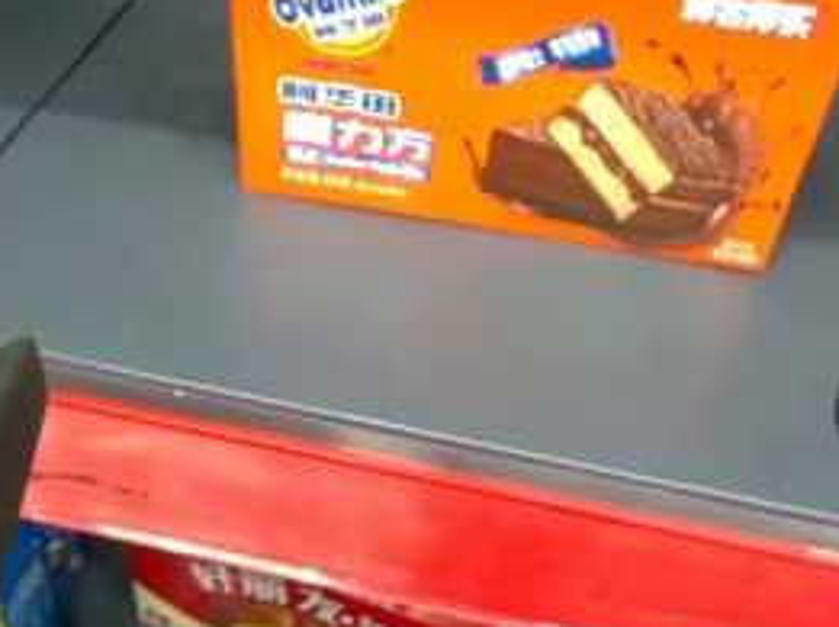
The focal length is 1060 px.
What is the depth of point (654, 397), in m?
0.306
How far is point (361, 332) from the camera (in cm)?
31.7
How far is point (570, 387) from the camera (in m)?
0.306
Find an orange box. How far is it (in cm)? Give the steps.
Location: (548, 46)
Opposite edges: (232, 20), (835, 94)
Apparent size = √((835 − 232)² + (94 − 20)²) = 608 px
Real size ≈ 17.9 cm
Depth = focal length × real size / apparent size = 1060 × 17.9 / 608 = 31.2 cm
